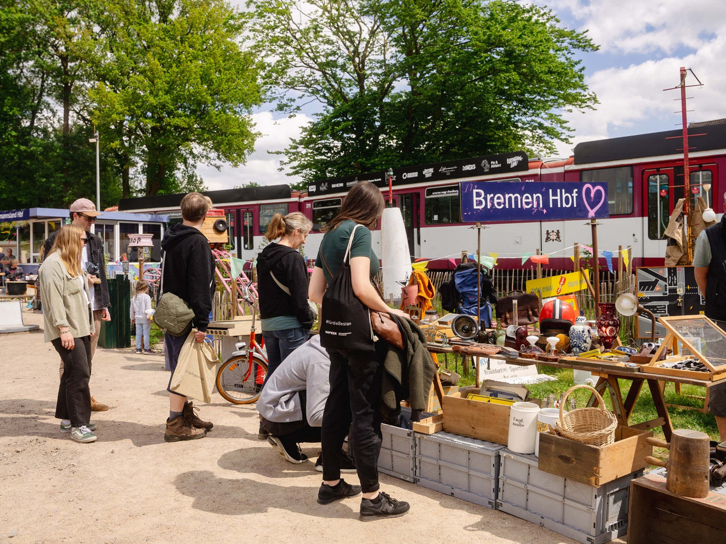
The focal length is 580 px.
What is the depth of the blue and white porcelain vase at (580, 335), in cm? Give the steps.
Edges: (578, 316), (581, 352)
Actual size ≈ 26.1 cm
Size in pixels = sqrt((581 - 578)^2 + (352 - 316)^2) = 36 px
Distance = focal length * actual size / size in pixels = 580 * 26.1 / 36 = 420.5 cm
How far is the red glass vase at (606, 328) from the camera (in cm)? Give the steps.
Edges: (608, 302), (608, 349)
Actual size ≈ 34.4 cm
Size in pixels = 349 - 302 = 47 px
Distance = focal length * actual size / size in pixels = 580 * 34.4 / 47 = 424.5 cm
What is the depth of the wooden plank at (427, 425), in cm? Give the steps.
Edges: (412, 430), (442, 421)
Actual size ≈ 22.4 cm
Size in pixels = sqrt((442 - 412)^2 + (430 - 421)^2) = 31 px
Distance = focal length * actual size / size in pixels = 580 * 22.4 / 31 = 419.1 cm
